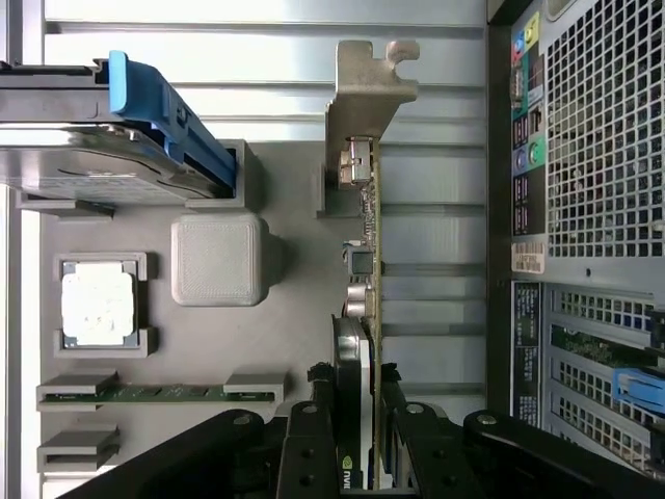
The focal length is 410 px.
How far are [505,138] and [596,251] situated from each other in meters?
0.105

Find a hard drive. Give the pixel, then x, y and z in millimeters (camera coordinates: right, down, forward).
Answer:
(83, 156), at (-80, -32, 130)

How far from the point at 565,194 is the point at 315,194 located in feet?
0.422

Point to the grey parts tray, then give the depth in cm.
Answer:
(291, 342), 26.6 cm

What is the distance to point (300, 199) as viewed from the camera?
0.267 m

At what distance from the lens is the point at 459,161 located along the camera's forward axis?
27.1cm

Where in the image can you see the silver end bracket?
(366, 99)

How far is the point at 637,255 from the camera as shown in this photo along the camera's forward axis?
0.502 feet

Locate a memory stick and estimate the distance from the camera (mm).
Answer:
[156, 393], 246 mm

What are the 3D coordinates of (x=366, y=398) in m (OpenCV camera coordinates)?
(0.011, 0.046, 0.131)

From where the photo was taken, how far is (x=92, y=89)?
11.5 centimetres

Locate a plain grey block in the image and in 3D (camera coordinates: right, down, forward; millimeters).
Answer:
(218, 259), at (-34, 1, 124)

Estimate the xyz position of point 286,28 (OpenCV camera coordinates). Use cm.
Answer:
(-3.0, -15.1, 27.1)

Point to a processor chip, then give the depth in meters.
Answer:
(99, 301), 0.247 meters

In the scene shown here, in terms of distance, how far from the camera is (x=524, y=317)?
0.255 metres

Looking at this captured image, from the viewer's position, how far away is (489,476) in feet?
0.312

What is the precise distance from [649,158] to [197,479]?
177 mm

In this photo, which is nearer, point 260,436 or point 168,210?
point 260,436

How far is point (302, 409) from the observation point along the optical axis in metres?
0.110

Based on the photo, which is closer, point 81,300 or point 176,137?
point 176,137

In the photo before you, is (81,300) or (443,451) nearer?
(443,451)

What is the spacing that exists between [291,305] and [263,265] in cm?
14.1

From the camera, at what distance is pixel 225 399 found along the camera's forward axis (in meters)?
0.239
